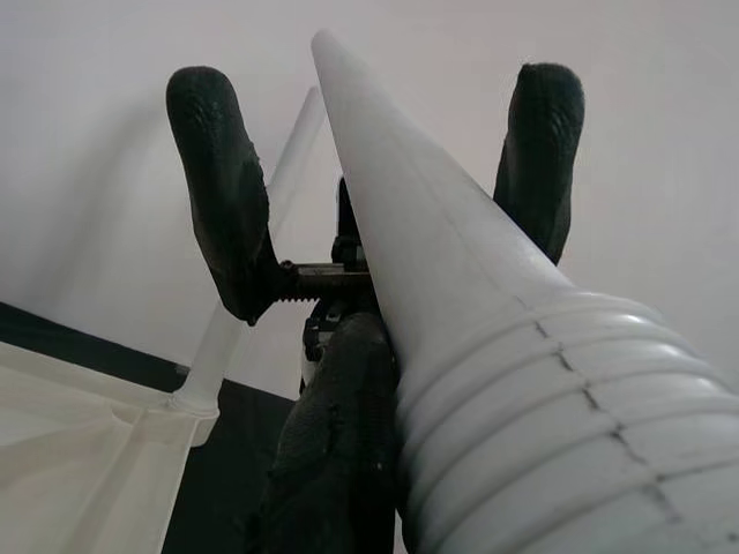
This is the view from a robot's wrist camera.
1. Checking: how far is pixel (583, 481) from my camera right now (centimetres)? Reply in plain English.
The camera is separated from pixel (583, 481) by 6.1 centimetres.
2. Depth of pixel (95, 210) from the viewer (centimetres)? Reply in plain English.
The camera sees pixel (95, 210) at a depth of 60.8 centimetres.
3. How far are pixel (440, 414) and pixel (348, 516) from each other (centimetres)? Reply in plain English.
The 3D distance between pixel (440, 414) and pixel (348, 516) comes to 2.3 centimetres.
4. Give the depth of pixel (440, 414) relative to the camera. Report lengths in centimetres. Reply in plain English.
From the viewpoint of this photo, pixel (440, 414) is 7.7 centimetres away.
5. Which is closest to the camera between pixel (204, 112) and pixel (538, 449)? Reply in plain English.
Of pixel (204, 112) and pixel (538, 449), nearest the camera position is pixel (538, 449).
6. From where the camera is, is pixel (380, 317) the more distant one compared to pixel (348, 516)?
Yep
